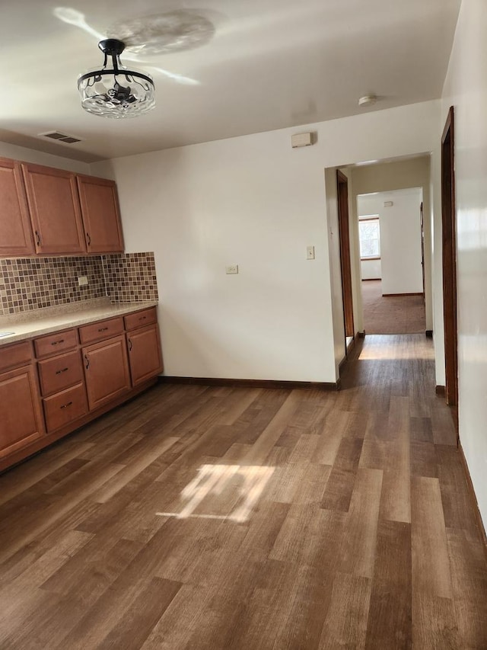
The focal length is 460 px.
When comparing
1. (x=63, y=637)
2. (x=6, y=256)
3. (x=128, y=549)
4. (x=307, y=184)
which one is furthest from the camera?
(x=307, y=184)

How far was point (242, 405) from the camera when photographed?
395cm

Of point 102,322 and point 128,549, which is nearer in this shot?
point 128,549

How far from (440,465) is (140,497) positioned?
172cm

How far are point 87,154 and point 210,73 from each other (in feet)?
7.02

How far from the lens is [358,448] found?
294 cm

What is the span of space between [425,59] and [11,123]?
277 centimetres

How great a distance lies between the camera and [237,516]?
7.56 feet

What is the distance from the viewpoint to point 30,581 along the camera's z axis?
1.94 m

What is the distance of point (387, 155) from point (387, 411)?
2.03 m

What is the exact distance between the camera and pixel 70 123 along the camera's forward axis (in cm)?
333

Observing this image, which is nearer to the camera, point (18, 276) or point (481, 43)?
point (481, 43)

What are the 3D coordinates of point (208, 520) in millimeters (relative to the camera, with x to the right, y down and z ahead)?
(-173, 980, 2281)

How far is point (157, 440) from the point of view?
334 cm

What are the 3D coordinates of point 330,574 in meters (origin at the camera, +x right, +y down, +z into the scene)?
(0.35, 1.01, 1.84)

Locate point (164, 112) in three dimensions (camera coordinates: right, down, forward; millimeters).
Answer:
(-560, -1509, 3236)

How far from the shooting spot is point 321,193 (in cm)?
389

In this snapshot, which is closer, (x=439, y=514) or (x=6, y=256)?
(x=439, y=514)

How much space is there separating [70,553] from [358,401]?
247 centimetres

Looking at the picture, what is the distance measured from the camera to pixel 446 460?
268cm

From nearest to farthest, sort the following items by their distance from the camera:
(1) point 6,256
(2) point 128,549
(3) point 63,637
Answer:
(3) point 63,637 → (2) point 128,549 → (1) point 6,256

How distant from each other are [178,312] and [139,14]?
2.93 metres

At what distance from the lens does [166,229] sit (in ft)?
14.8
